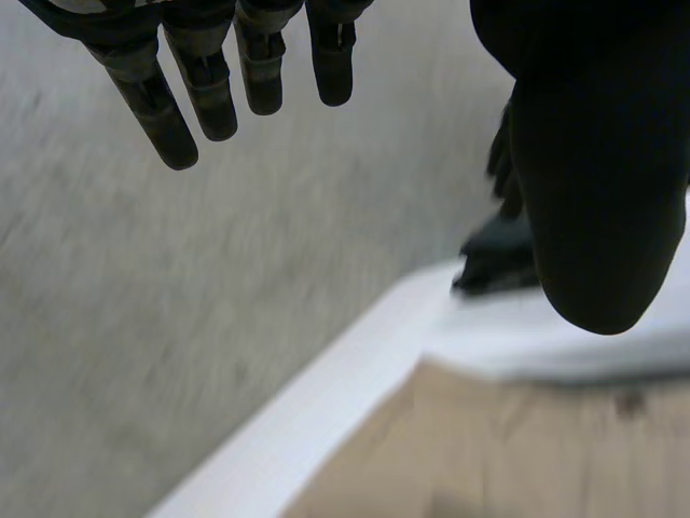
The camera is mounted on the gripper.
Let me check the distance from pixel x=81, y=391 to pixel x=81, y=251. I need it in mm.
They're about 178 millimeters apart.
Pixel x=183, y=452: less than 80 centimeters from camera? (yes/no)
yes
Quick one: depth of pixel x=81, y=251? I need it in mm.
I'd estimate 553 millimeters.
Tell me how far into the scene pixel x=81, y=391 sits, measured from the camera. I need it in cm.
Looks like 52.8 centimeters.
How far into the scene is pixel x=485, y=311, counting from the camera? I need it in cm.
Roughly 57.3 centimeters.
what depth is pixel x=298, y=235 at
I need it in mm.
788 millimeters from the camera.
